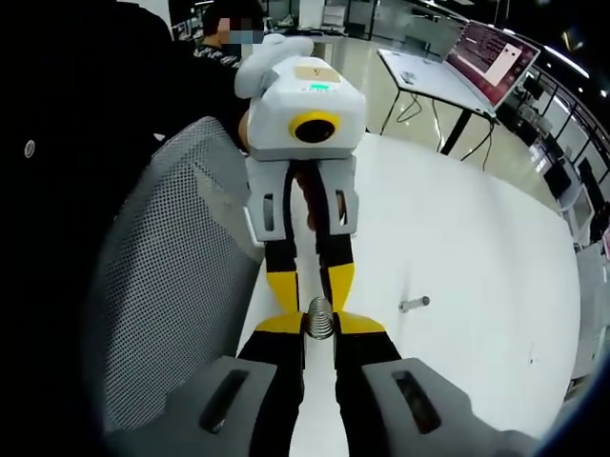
The point at (287, 290) appears at a camera distance of 13.8cm.
The segment joining the point at (299, 266) and the point at (213, 158) has a length of 17.1cm.
The point at (181, 254) is at a depth of 17.7cm.
The point at (299, 266) has a depth from the camera of 26.3cm.
The point at (354, 73) is at a depth of 203.4cm.
From the viewpoint of this photo, the point at (213, 158) is 19.3cm away.
